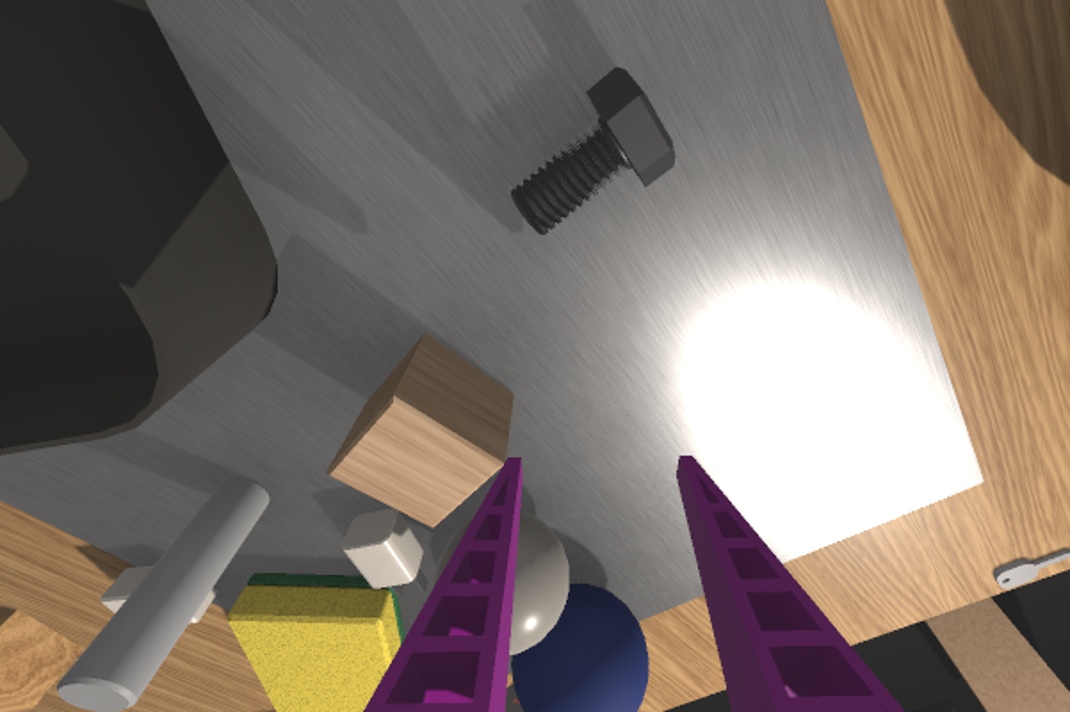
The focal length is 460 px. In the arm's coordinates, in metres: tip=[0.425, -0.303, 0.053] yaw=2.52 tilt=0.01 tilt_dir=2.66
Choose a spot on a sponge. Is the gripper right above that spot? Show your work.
Sponge: at (317, 641)
Going straight down, the gripper lands at: (587, 358)
Offset right in the picture: about -0.131 m
Offset up in the picture: about -0.147 m
Picture right, in the arm's axes = (cos(yaw), sin(yaw)) = (cos(2.52), sin(2.52)) = (-0.813, 0.582)
Picture up, in the arm's axes = (-sin(yaw), cos(yaw)) = (-0.582, -0.813)
Move = offset right * picture right + offset up * picture up = -0.131 * (-0.813, 0.582) + (-0.147) * (-0.582, -0.813) = (0.192, 0.043) m
Goal = tip + move = (0.425, -0.303) + (0.192, 0.043) = (0.617, -0.260) m
Length of the move = sqrt(0.192^2 + 0.043^2) = 0.197 m
Lined up (within 0.02 m)? 0.197 >= 0.02, so no
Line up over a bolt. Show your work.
Bolt: at (599, 153)
Going straight down, the gripper lands at: (587, 358)
Offset right in the picture: about 0.001 m
Offset up in the picture: about 0.073 m
Picture right, in the arm's axes = (cos(yaw), sin(yaw)) = (cos(2.52), sin(2.52)) = (-0.813, 0.582)
Picture up, in the arm's axes = (-sin(yaw), cos(yaw)) = (-0.582, -0.813)
Move = offset right * picture right + offset up * picture up = 0.001 * (-0.813, 0.582) + 0.073 * (-0.582, -0.813) = (-0.043, -0.059) m
Goal = tip + move = (0.425, -0.303) + (-0.043, -0.059) = (0.382, -0.362) m
Length of the move = sqrt((-0.043)^2 + (-0.059)^2) = 0.073 m
Already lined up (within 0.02 m)? 0.073 >= 0.02, so no
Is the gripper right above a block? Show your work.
Block: at (428, 435)
Going straight down, the gripper lands at: (587, 358)
Offset right in the picture: about -0.050 m
Offset up in the picture: about -0.002 m
Picture right, in the arm's axes = (cos(yaw), sin(yaw)) = (cos(2.52), sin(2.52)) = (-0.813, 0.582)
Picture up, in the arm's axes = (-sin(yaw), cos(yaw)) = (-0.582, -0.813)
Move = offset right * picture right + offset up * picture up = -0.050 * (-0.813, 0.582) + (-0.002) * (-0.582, -0.813) = (0.042, -0.027) m
Goal = tip + move = (0.425, -0.303) + (0.042, -0.027) = (0.467, -0.330) m
Length of the move = sqrt(0.042^2 + (-0.027)^2) = 0.050 m
Lined up (within 0.02 m)? 0.050 >= 0.02, so no
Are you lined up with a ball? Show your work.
Ball: at (584, 670)
Going straight down, the gripper lands at: (587, 358)
Offset right in the picture: about -0.002 m
Offset up in the picture: about -0.123 m
Picture right, in the arm's axes = (cos(yaw), sin(yaw)) = (cos(2.52), sin(2.52)) = (-0.813, 0.582)
Picture up, in the arm's axes = (-sin(yaw), cos(yaw)) = (-0.582, -0.813)
Move = offset right * picture right + offset up * picture up = -0.002 * (-0.813, 0.582) + (-0.123) * (-0.582, -0.813) = (0.073, 0.099) m
Goal = tip + move = (0.425, -0.303) + (0.073, 0.099) = (0.498, -0.204) m
Length of the move = sqrt(0.073^2 + 0.099^2) = 0.123 m
Lined up (within 0.02 m)? 0.123 >= 0.02, so no
